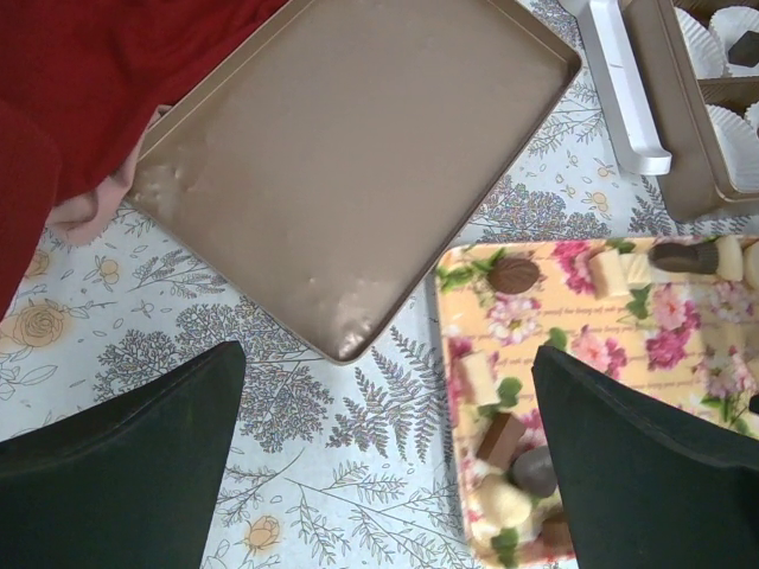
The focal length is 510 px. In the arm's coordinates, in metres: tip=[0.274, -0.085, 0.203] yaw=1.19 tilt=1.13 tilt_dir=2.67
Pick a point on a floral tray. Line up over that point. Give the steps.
Floral tray: at (670, 338)
Where the gripper would land: (336, 391)
Offset right in the picture ≈ 0.252 m
Offset up in the picture ≈ 0.043 m
Picture right, in the arm's axes = (cos(yaw), sin(yaw)) = (cos(1.19), sin(1.19)) = (0.372, 0.928)
Picture up, in the arm's axes = (-sin(yaw), cos(yaw)) = (-0.928, 0.372)
Move = offset right * picture right + offset up * picture up = 0.252 * (0.372, 0.928) + 0.043 * (-0.928, 0.372) = (0.054, 0.250) m
Target = tip + move = (0.274, -0.085) + (0.054, 0.250) = (0.328, 0.165) m
Length of the move = sqrt(0.054^2 + 0.250^2) = 0.256 m
Lined up before the move (within 0.02 m)? 0.256 >= 0.02, so no
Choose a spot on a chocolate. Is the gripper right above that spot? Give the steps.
Chocolate: at (505, 429)
Where the gripper would land: (336, 391)
Offset right in the picture ≈ 0.113 m
Offset up in the picture ≈ -0.024 m
Picture right, in the arm's axes = (cos(yaw), sin(yaw)) = (cos(1.19), sin(1.19)) = (0.372, 0.928)
Picture up, in the arm's axes = (-sin(yaw), cos(yaw)) = (-0.928, 0.372)
Move = offset right * picture right + offset up * picture up = 0.113 * (0.372, 0.928) + (-0.024) * (-0.928, 0.372) = (0.064, 0.096) m
Target = tip + move = (0.274, -0.085) + (0.064, 0.096) = (0.338, 0.011) m
Length of the move = sqrt(0.064^2 + 0.096^2) = 0.115 m
Lined up (within 0.02 m)? 0.115 >= 0.02, so no
